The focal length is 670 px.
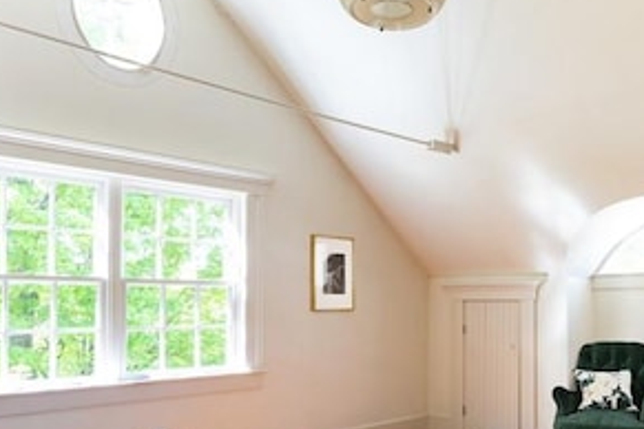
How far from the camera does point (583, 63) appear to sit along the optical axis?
3.93 metres

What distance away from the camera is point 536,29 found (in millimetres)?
3945

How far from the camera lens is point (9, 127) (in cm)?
437

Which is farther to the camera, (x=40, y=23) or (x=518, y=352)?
(x=518, y=352)

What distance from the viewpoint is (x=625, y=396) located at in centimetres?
479

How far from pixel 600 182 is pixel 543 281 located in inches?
48.4

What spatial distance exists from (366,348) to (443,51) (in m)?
2.74

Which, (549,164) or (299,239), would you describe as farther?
(299,239)

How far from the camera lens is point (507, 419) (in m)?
5.61

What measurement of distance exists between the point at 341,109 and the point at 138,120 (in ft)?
4.88

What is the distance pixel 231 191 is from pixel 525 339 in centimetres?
275

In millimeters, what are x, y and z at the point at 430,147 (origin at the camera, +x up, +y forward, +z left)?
(468, 4791, -793)

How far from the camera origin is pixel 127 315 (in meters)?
4.75

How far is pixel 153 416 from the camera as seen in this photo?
468 cm

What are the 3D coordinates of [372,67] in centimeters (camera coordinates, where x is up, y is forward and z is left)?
(102, 488, -39)

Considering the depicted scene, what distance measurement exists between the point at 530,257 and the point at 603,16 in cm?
235

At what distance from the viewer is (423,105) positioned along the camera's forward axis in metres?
4.90

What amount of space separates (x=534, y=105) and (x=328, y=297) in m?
2.40

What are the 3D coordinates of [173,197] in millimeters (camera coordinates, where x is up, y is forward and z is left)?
(92, 5137, 1033)

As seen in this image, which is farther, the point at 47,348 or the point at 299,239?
the point at 299,239

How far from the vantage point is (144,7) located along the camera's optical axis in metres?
5.07
